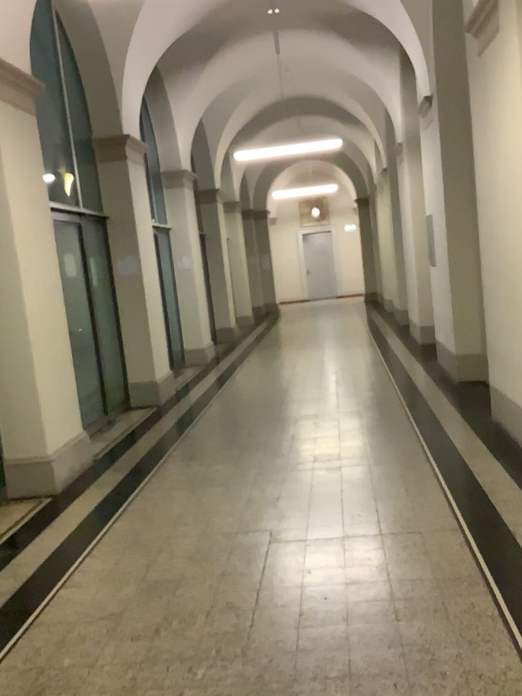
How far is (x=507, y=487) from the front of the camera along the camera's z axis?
4.66 metres

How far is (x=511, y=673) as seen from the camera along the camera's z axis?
2713mm

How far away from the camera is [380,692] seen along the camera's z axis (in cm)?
267

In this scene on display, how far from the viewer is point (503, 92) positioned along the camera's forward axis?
4.93m

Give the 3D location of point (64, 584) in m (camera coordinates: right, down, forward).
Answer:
(-0.97, 1.16, 3.92)

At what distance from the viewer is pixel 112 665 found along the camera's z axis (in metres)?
3.04

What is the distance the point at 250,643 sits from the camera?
310cm

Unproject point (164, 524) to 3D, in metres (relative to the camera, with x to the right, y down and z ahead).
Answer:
(-0.57, 1.04, 4.70)

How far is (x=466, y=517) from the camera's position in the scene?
4.27 m

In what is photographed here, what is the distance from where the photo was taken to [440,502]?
4.56m

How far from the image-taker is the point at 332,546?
4054 millimetres
